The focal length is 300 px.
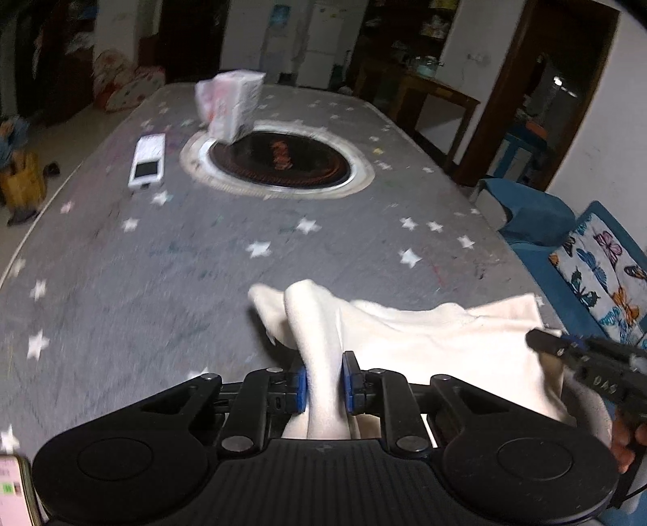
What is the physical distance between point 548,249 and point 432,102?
2.042m

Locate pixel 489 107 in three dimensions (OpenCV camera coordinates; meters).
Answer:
(1.303, -1.414, 1.834)

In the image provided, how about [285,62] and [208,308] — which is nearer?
[208,308]

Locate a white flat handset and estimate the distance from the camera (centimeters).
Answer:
[148,161], 34.0 centimeters

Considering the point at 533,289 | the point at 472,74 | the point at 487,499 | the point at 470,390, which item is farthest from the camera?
the point at 472,74

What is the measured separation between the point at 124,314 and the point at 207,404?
0.600ft

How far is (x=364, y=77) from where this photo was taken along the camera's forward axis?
2.188 meters

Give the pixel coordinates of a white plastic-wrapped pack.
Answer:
(230, 103)

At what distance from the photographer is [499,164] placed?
98.12 inches

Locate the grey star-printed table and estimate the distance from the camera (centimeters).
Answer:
(161, 263), 24.8 centimeters

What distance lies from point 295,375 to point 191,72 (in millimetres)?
4859

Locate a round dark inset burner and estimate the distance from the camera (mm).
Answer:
(279, 160), 443 mm

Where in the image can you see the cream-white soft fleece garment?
(437, 344)

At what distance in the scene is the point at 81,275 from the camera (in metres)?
0.214

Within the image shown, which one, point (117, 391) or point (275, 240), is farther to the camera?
point (275, 240)

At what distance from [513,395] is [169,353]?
0.280 m

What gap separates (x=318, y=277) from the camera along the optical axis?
11.06 inches

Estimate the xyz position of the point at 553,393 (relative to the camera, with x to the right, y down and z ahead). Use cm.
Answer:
(21.7, 10.3, 21.2)

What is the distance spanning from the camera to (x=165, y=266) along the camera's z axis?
247 millimetres

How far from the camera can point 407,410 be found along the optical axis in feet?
0.246

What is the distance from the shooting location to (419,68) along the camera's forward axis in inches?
83.30

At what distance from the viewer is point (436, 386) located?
0.089m
